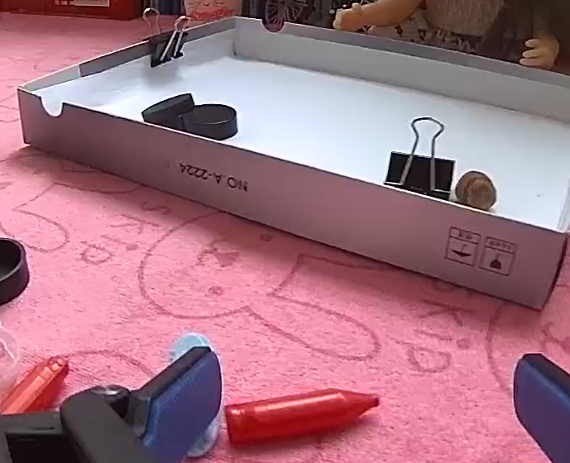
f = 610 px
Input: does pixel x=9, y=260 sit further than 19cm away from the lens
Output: Yes
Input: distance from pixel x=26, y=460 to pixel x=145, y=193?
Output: Roughly 22.7cm
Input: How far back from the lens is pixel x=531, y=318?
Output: Roughly 22.4cm
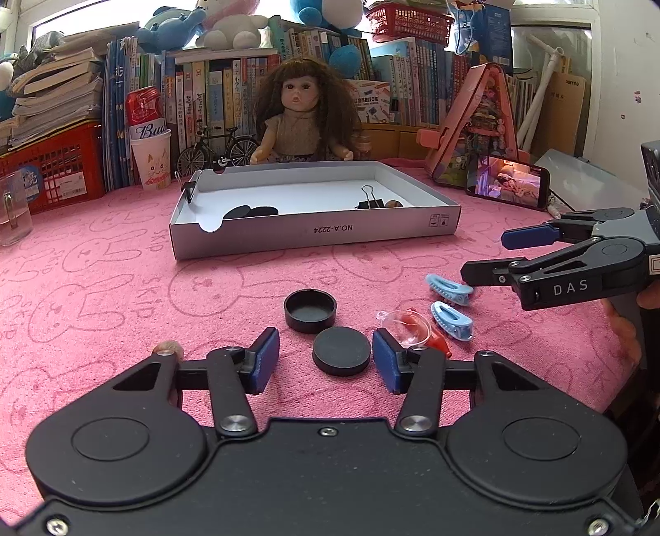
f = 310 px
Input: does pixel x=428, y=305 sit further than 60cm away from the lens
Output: No
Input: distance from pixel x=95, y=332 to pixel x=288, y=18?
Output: Roughly 70.4cm
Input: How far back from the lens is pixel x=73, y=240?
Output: Roughly 29.8cm
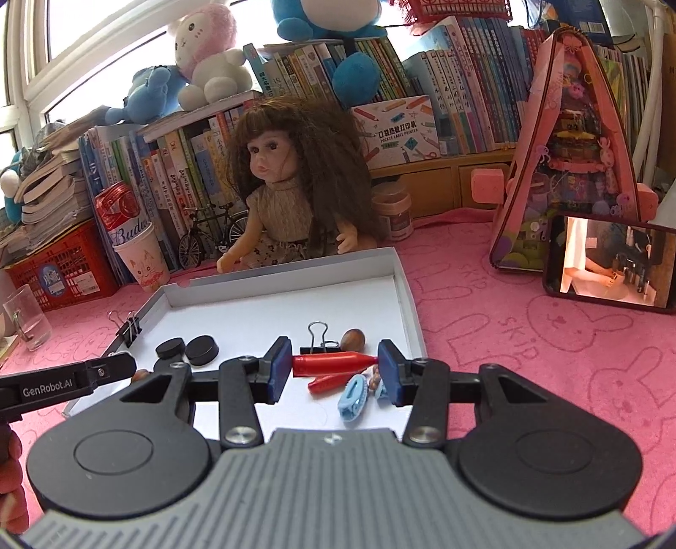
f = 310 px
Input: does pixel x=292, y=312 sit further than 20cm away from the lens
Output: Yes
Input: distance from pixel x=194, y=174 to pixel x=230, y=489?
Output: Roughly 53.1cm
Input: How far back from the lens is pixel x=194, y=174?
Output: Roughly 48.2cm
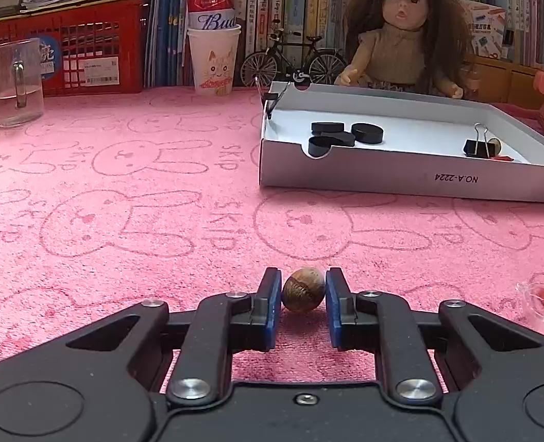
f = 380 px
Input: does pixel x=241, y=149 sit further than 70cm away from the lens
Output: No
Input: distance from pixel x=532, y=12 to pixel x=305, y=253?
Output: Roughly 70.3cm
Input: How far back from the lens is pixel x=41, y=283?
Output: Roughly 17.8cm
